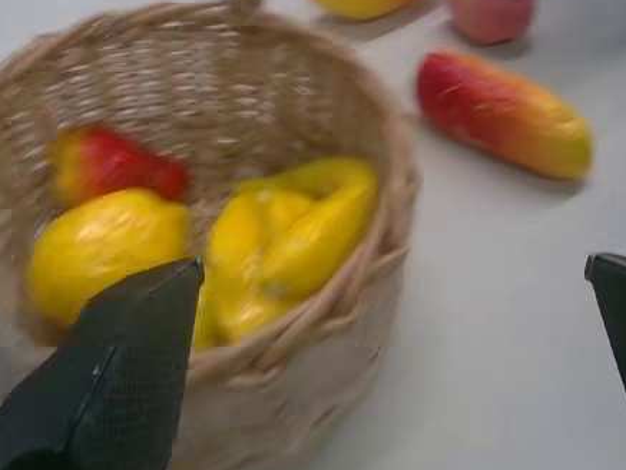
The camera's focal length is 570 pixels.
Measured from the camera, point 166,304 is nine centimetres away.
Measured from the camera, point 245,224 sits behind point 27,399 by eighteen centimetres.
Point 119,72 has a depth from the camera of twenty-eight centimetres.
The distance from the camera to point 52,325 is twenty-five centimetres.
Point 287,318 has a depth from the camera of sixteen centimetres.
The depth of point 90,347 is seven centimetres.
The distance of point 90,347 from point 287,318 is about ten centimetres.
